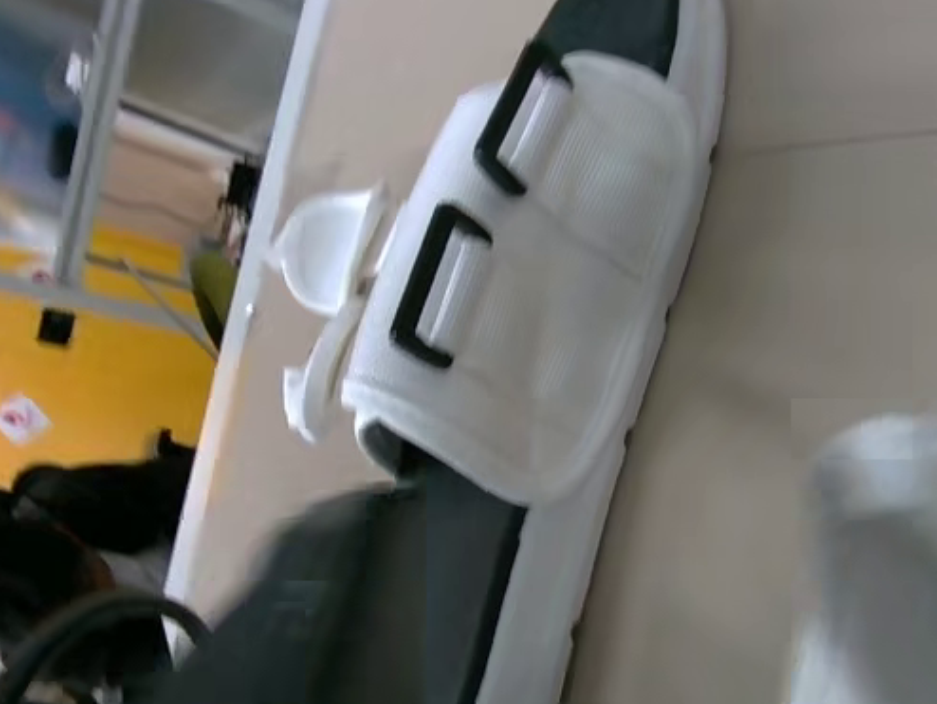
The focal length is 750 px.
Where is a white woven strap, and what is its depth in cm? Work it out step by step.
Pixel: (520, 291)
Opposite edges: (400, 219), (658, 315)
Size in pixels = sqrt((658 - 400)^2 + (315 - 219)^2) = 275 px
Physical size ≈ 6.8 cm
Distance from the camera = focal length * physical size / size in pixels = 750 * 6.8 / 275 = 18.5 cm
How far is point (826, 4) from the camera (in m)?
0.181
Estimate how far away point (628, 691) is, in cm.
18.4
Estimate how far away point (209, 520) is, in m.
0.594
